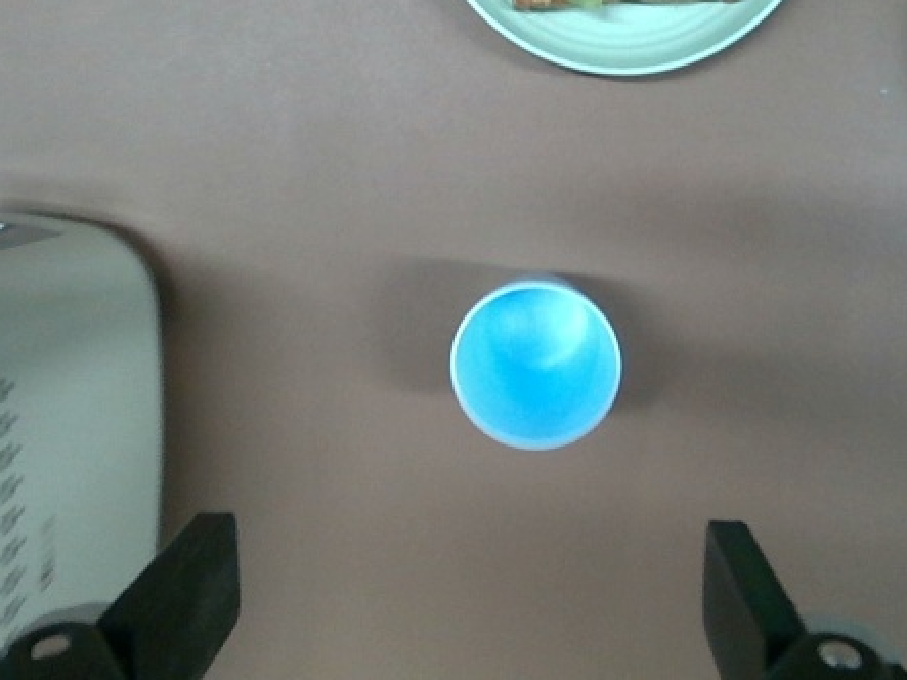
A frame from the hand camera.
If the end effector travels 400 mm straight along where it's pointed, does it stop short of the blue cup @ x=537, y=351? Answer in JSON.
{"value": false}
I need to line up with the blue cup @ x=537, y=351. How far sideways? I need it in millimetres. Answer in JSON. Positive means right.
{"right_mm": 18}
